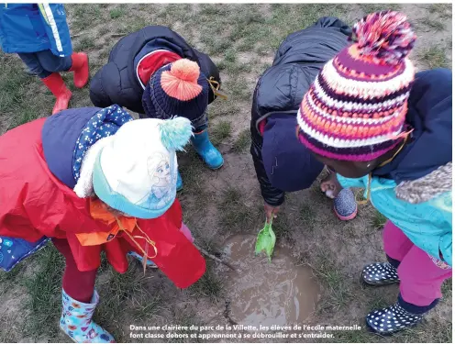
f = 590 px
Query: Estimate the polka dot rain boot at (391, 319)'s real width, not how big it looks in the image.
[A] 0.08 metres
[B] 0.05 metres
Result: [A] 0.08 metres
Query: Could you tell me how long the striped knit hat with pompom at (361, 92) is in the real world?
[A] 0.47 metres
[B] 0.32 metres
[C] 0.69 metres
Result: [B] 0.32 metres
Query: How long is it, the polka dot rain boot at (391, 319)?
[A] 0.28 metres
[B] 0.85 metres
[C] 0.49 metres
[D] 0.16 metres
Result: [D] 0.16 metres
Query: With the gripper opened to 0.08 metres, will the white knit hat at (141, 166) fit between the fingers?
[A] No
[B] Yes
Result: [A] No
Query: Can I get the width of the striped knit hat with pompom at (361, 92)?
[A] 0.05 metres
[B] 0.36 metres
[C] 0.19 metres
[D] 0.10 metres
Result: [C] 0.19 metres
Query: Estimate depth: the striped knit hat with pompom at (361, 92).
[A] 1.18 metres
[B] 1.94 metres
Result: [A] 1.18 metres
